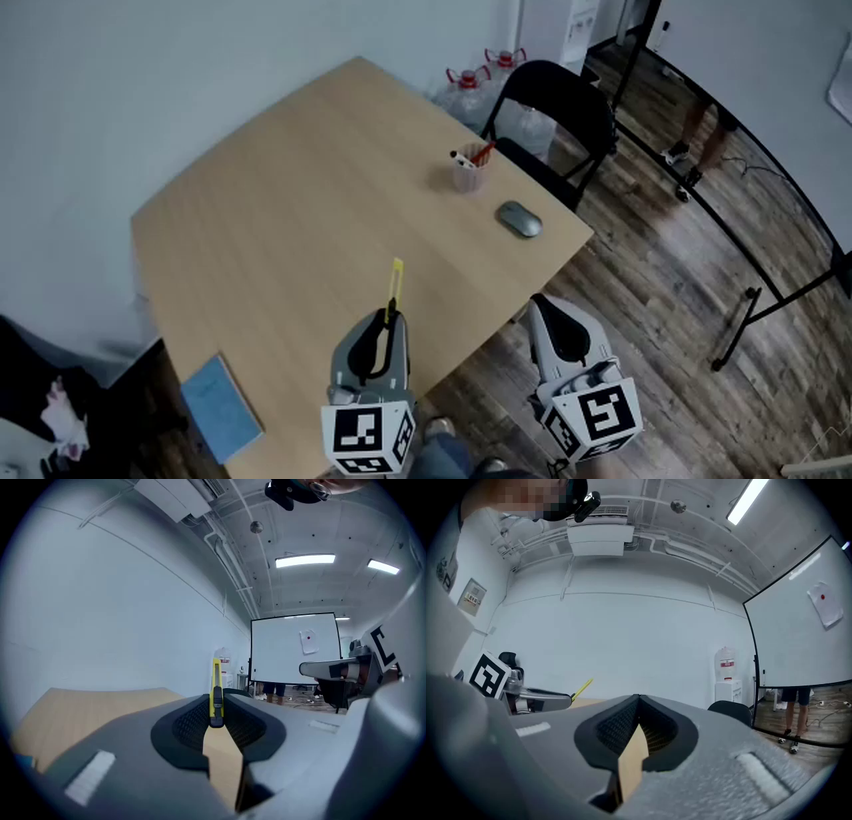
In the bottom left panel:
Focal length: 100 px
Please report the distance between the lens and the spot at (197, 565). 1.36 m
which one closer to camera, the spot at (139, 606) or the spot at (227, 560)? the spot at (139, 606)
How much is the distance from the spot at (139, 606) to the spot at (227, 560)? 1.54 m
